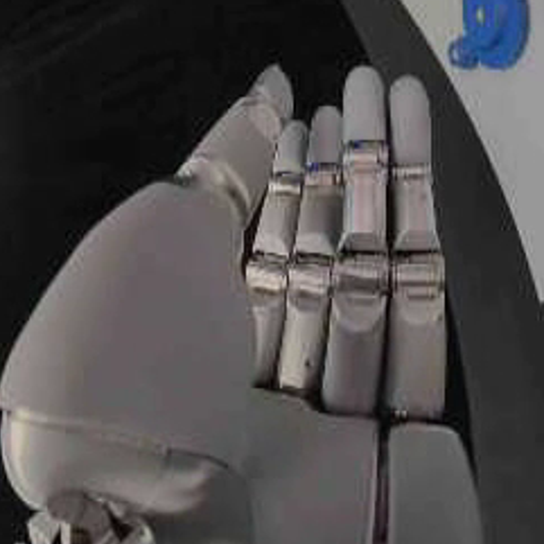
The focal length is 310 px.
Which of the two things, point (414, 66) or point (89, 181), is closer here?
point (414, 66)

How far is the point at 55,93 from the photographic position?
852mm

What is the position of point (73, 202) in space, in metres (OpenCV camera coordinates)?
(-0.586, -0.153, 0.771)

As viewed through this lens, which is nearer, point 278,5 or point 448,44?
point 448,44

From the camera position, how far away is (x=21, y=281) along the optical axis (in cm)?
73.7

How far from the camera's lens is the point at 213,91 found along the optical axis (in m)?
0.806

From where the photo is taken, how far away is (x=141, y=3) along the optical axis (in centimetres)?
90.3

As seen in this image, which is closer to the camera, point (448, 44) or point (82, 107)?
point (448, 44)

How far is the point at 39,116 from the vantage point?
839mm

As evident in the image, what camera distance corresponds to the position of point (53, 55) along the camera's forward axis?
2.926ft

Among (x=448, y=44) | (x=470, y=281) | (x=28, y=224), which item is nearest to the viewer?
(x=448, y=44)

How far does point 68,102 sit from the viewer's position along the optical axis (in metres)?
0.838

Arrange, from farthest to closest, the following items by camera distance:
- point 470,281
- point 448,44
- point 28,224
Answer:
1. point 28,224
2. point 470,281
3. point 448,44

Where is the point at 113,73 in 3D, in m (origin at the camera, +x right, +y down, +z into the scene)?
(-0.527, -0.535, 0.847)

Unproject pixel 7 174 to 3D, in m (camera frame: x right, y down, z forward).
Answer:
(-0.940, -0.249, 0.802)

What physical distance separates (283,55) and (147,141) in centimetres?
45.3

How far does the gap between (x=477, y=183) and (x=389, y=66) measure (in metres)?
0.192

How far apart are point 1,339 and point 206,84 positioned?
0.916 meters

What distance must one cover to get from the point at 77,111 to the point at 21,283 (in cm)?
50.1

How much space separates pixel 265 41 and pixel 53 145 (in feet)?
2.502

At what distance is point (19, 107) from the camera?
2.801 feet

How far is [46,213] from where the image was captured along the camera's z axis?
2.522 feet

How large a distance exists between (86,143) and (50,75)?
0.398 m
